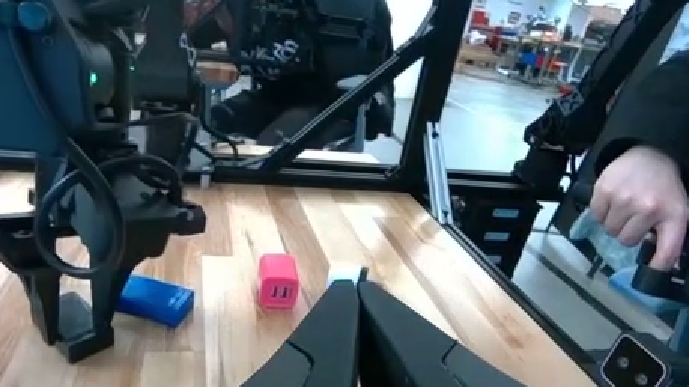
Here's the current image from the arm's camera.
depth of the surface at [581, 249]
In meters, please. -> approximately 2.791 m
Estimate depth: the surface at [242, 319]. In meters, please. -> approximately 0.398 m
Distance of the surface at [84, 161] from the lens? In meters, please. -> approximately 0.253 m
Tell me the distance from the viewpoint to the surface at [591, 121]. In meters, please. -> approximately 0.753 m
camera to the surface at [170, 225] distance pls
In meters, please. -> approximately 0.302 m
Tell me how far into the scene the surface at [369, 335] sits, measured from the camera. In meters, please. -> approximately 0.086 m
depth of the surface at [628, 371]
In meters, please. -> approximately 0.381 m
